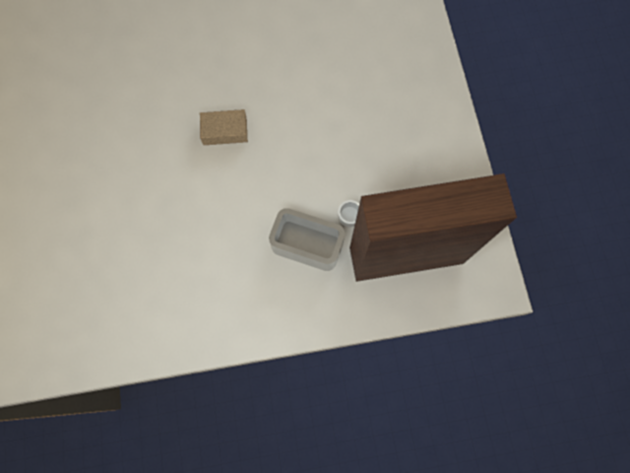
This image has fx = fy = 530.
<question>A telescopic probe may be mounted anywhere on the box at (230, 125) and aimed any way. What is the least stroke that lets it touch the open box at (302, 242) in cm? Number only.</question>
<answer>15.4</answer>
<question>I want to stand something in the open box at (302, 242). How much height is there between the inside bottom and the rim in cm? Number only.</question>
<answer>4.1</answer>
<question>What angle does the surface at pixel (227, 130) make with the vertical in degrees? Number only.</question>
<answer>89</answer>
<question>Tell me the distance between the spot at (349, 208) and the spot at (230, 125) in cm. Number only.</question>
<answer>24.5</answer>
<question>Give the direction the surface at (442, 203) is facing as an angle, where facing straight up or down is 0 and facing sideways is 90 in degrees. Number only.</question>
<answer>0</answer>
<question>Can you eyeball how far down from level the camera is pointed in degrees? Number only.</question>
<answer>74</answer>
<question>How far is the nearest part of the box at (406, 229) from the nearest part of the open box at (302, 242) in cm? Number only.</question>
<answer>1.2</answer>
